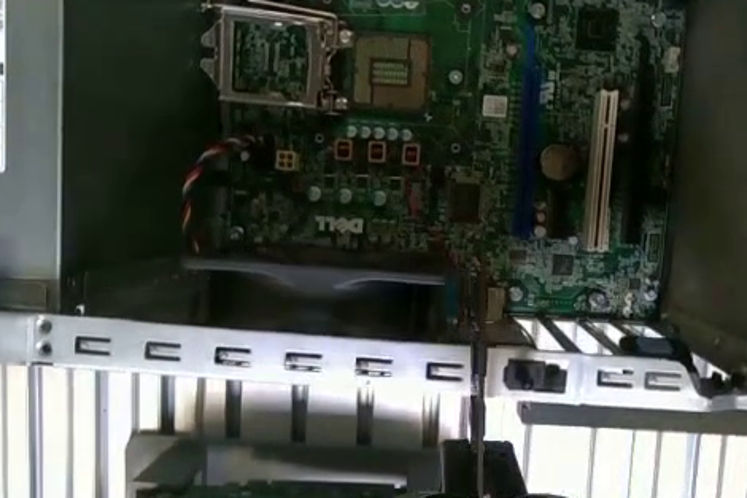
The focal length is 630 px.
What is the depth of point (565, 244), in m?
0.35
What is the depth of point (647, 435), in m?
0.37
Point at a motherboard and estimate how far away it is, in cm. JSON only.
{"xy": [452, 88], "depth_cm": 34.5}
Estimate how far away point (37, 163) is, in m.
0.21
